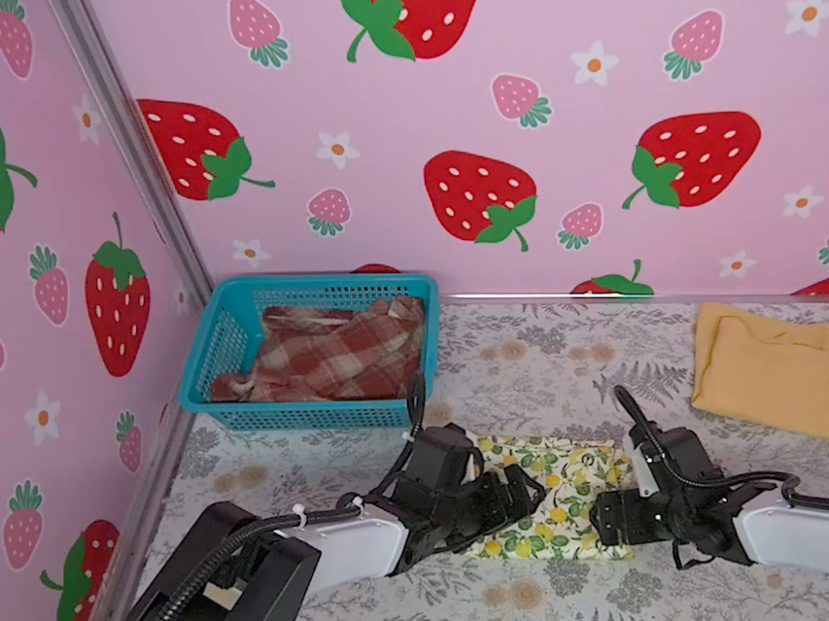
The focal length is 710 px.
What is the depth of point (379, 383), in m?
1.085
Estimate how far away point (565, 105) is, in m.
0.997
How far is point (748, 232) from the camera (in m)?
1.180
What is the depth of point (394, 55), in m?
0.945
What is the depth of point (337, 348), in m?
1.102
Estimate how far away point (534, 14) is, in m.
0.914
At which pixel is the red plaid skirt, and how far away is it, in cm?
(365, 353), 110.7 cm
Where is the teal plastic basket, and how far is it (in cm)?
(232, 324), 113.4 cm
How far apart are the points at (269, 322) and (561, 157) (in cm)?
53.7
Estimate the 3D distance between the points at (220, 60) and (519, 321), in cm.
58.7
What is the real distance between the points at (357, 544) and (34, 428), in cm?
47.7
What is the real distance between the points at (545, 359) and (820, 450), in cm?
44.0
